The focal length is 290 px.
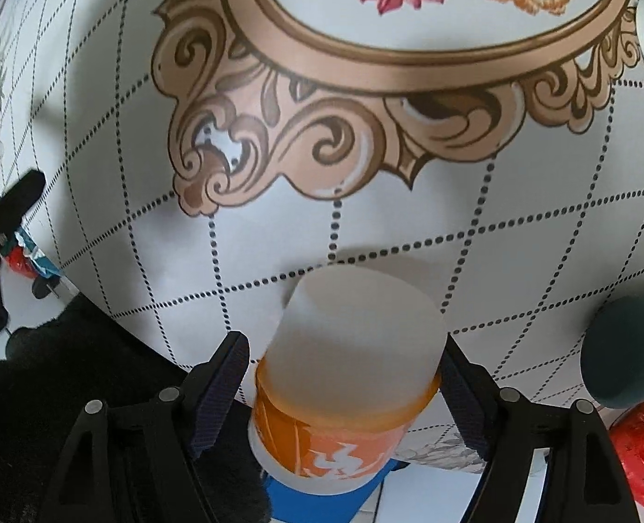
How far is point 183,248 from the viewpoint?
179 millimetres

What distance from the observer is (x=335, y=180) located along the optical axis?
13.7cm

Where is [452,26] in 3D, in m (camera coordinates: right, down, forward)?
(0.055, -0.102, 0.083)

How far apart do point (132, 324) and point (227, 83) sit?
0.248m

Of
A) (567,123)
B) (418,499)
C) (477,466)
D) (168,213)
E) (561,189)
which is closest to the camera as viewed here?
(567,123)

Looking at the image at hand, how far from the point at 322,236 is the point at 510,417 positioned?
12.4 cm

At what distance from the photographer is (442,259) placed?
0.493 ft

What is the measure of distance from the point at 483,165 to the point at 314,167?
8.4 centimetres

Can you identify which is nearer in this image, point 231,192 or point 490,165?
point 490,165

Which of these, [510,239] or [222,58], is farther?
[510,239]

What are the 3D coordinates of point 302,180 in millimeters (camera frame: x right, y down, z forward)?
(-10, -41, 141)

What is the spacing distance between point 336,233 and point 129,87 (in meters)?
0.160

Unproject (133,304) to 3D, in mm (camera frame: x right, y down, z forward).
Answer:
(-178, 40, 226)

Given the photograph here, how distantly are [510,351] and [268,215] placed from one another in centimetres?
20.1

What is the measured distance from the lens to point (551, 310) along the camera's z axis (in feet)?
0.507

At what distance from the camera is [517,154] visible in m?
0.110

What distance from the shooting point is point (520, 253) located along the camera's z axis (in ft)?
0.453

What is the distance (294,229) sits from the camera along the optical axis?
6.16 inches

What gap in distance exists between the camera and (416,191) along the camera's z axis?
13.3cm

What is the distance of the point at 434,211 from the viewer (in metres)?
0.136

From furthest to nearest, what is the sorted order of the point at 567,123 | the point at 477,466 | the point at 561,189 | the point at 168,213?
1. the point at 477,466
2. the point at 168,213
3. the point at 561,189
4. the point at 567,123

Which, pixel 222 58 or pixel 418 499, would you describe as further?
pixel 418 499
